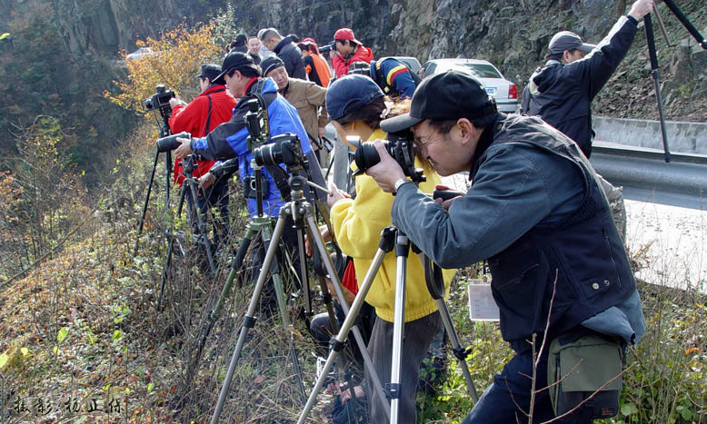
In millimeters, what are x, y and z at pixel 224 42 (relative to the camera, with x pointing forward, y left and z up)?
(19893, 4851, 6365)

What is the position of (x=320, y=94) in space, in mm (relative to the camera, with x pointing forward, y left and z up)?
(5621, 351, 1241)

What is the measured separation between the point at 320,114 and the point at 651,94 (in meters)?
10.1

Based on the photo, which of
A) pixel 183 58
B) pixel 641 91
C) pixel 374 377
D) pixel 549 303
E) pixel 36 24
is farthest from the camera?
pixel 36 24

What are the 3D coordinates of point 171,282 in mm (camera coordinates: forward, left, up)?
(3629, 1245, -484)

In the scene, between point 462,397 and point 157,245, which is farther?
point 157,245

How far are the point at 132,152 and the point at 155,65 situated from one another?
6.28 meters

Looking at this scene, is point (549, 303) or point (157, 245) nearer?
point (549, 303)

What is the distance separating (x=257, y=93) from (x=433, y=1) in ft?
79.5

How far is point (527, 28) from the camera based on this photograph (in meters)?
19.0

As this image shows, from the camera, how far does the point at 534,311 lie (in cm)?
158

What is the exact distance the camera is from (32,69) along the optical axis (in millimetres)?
31259

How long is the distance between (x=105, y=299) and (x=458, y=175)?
3.93 m

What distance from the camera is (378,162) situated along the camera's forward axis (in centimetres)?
186

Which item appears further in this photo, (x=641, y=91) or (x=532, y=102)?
(x=641, y=91)

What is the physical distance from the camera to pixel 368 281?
2.04 meters

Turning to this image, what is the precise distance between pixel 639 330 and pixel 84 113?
36.9m

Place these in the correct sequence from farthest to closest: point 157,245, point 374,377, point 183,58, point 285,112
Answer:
point 183,58 → point 157,245 → point 285,112 → point 374,377

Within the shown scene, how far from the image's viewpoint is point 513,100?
42.9 ft

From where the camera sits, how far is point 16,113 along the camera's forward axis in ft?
92.1

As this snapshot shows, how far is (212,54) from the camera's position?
18628 mm

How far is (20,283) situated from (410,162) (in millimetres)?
4525

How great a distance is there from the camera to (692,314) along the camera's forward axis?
284cm
